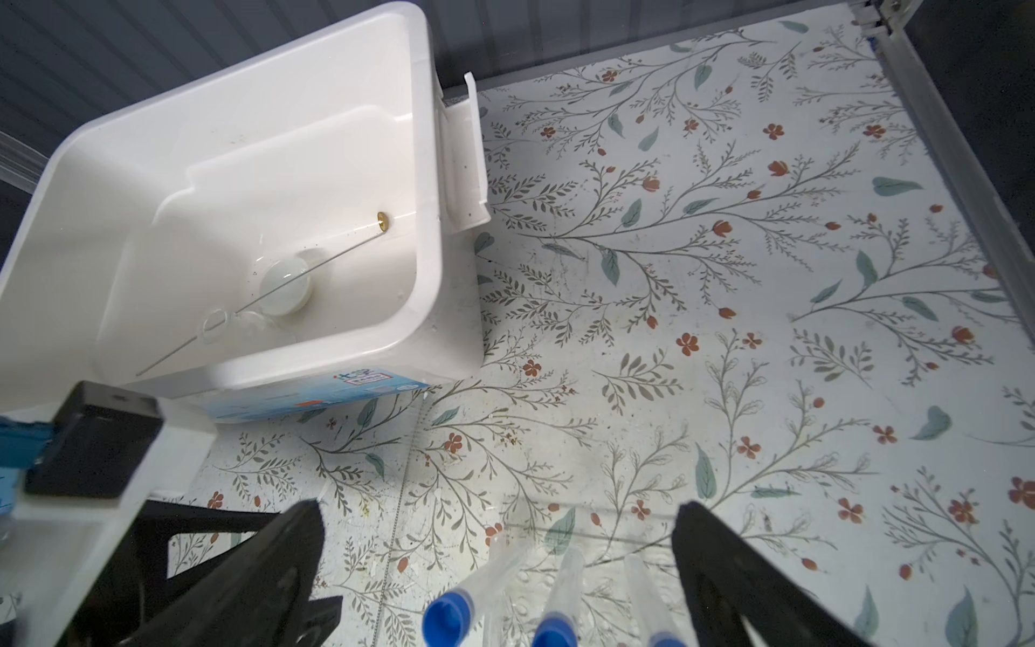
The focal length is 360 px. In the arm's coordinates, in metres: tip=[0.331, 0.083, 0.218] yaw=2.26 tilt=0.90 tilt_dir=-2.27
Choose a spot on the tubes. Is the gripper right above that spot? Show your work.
Tubes: pixel (447, 613)
Where the gripper would land: (557, 497)
Error right in the image ≈ -0.030 m
Error up in the image ≈ -0.032 m
Image right, in the arm's axes = (cos(yaw), sin(yaw)) = (cos(2.26), sin(2.26)) = (-0.636, 0.772)
Image up, in the arm's axes = (-sin(yaw), cos(yaw)) = (-0.772, -0.636)
Move = error right · image right + error up · image up = -0.030 · (-0.636, 0.772) + (-0.032) · (-0.772, -0.636) = (0.044, -0.003) m
Target = tip + move = (0.331, 0.083) + (0.044, -0.003) = (0.375, 0.080) m
Distance to move = √(0.044² + (-0.003)²) = 0.044 m
Lined up (within 0.02 m)? 0.044 ≥ 0.02, so no
